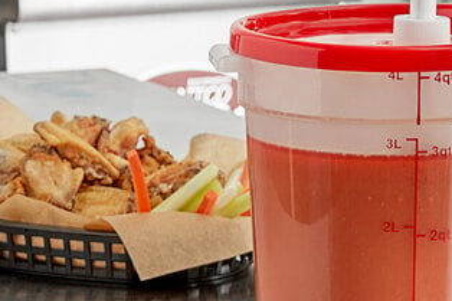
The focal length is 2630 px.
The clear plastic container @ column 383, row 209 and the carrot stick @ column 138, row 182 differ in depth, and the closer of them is the clear plastic container.
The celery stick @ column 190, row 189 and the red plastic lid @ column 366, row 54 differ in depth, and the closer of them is the red plastic lid.
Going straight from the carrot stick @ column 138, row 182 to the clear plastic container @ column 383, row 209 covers 0.3 metres.
